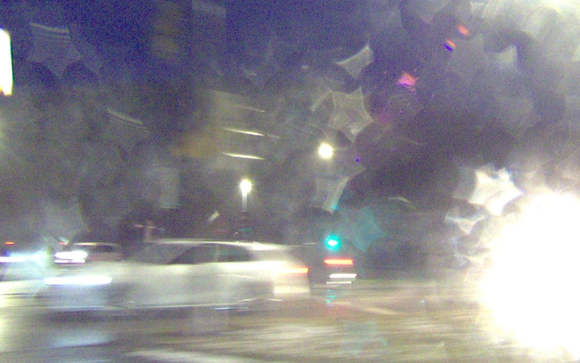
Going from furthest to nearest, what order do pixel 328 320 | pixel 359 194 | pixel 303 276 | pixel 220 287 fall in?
pixel 359 194 > pixel 303 276 > pixel 220 287 > pixel 328 320

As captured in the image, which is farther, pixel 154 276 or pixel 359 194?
pixel 359 194

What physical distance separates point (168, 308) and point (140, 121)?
3481mm

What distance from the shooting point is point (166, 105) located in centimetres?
826

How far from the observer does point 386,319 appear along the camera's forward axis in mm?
8891

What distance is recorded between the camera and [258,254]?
10987 mm

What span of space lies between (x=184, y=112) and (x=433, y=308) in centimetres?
594

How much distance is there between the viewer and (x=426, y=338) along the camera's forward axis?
24.3 ft

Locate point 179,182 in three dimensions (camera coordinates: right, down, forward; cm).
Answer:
(-165, 3, 826)

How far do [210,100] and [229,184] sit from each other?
116 centimetres

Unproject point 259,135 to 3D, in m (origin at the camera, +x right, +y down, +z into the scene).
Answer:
(-0.44, -0.61, 7.84)

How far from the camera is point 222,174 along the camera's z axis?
780 cm

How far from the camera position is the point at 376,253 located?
246 ft

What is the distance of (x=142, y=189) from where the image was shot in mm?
8248

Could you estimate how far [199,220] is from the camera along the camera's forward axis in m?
8.00

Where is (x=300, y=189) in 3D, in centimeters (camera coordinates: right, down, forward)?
(81, 57, 4194)

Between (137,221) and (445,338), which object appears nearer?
(445,338)

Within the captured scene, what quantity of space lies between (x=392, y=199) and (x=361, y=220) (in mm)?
16503

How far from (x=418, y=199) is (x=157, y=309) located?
49.8 feet

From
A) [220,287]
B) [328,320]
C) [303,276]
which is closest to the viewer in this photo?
[328,320]

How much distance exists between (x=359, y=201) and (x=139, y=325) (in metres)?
33.7

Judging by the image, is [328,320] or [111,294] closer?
[328,320]

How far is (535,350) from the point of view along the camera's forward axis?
23.0 feet
